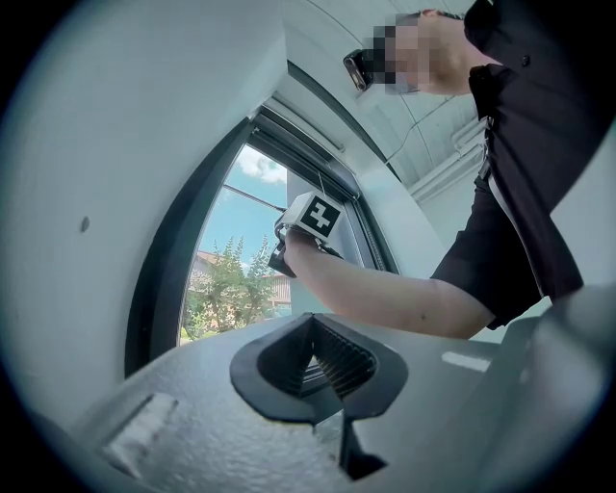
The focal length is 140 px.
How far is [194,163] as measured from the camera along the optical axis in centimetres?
17.9

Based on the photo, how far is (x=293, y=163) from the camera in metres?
0.61

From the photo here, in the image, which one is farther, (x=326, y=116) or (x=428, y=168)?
(x=428, y=168)

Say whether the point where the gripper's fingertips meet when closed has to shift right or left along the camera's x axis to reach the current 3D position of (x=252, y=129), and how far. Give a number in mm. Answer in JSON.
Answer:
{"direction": "left", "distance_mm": 225}

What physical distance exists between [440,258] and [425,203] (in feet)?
6.85

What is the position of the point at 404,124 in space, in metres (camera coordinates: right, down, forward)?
(1.106, -1.401, 1.234)

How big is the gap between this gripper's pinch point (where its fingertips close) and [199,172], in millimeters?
288

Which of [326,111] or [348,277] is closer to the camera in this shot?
[348,277]

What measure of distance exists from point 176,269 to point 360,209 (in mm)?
826

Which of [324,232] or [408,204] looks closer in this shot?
[324,232]

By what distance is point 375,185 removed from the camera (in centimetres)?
83.1

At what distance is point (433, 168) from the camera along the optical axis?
1.73m

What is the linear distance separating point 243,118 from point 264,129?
113 millimetres

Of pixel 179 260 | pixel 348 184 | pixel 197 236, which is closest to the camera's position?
pixel 179 260

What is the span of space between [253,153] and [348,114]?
111.0 cm

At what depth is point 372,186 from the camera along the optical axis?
85.4cm

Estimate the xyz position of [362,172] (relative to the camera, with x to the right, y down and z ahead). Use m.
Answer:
(0.373, -0.511, 0.948)

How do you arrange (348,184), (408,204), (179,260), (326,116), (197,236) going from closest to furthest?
1. (179,260)
2. (197,236)
3. (408,204)
4. (348,184)
5. (326,116)

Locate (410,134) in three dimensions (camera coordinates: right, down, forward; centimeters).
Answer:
(124.1, -136.2, 133.0)

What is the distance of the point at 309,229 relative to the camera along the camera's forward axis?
0.721ft

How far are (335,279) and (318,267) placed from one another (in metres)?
0.03

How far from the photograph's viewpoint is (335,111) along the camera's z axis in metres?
0.99

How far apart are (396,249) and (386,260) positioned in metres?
0.08

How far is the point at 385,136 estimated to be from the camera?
53.93 inches

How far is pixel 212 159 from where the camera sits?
0.786 ft

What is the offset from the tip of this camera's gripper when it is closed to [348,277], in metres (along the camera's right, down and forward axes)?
(0.046, -0.006, 0.087)
